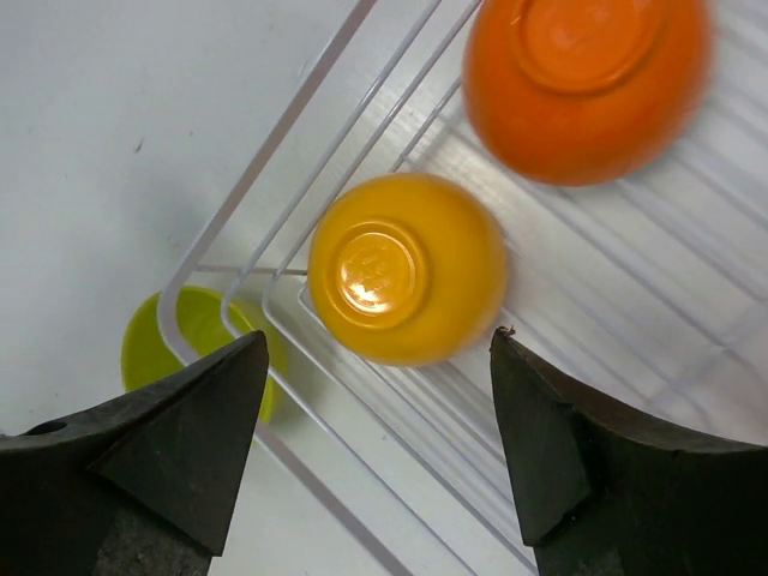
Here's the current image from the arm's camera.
Looking at the image, is the yellow-green bowl at [148, 360] situated on the gripper's left or right? Left
What's the depth to the orange bowl at [582, 89]? 0.188 meters
Is the glossy yellow plastic bowl at [409, 267] at a distance of less than 0.05 meters from the tips of the gripper fingers? (yes/no) No
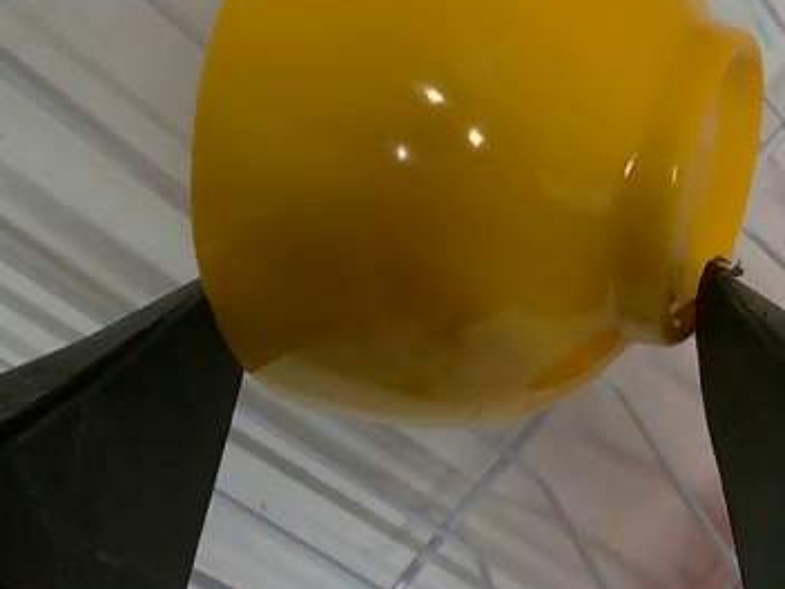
What's the depth to the glossy yellow plastic bowl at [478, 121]? 0.108 meters
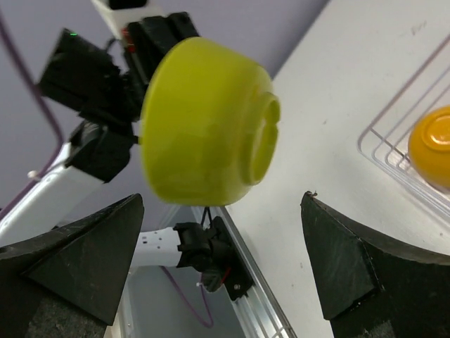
What's the depth to the glossy yellow plastic bowl at [209, 115]? 0.136 meters
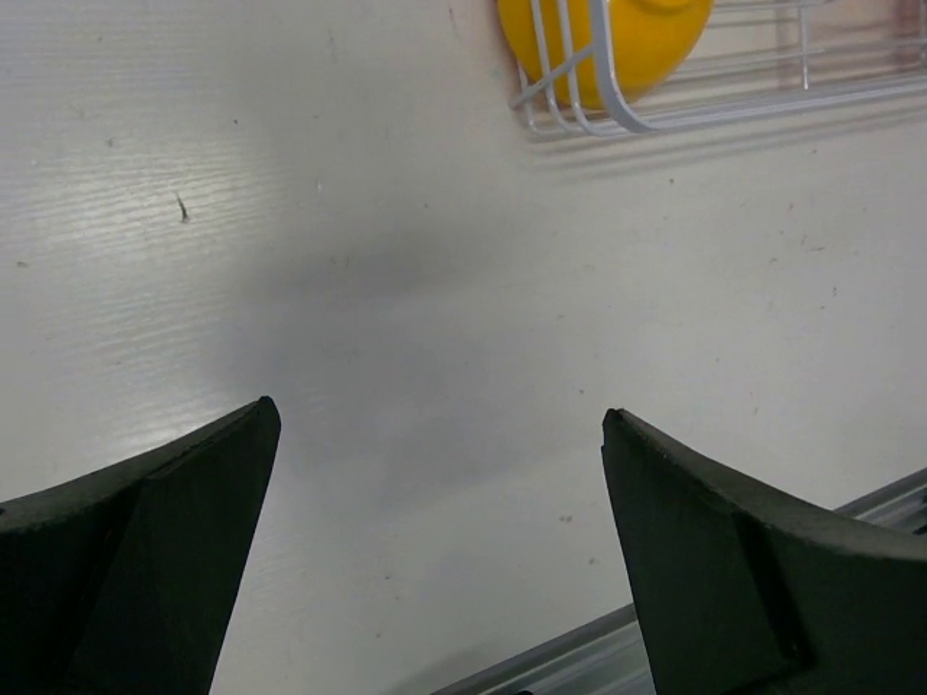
What's the depth to the rack at [768, 58]? 0.360 meters
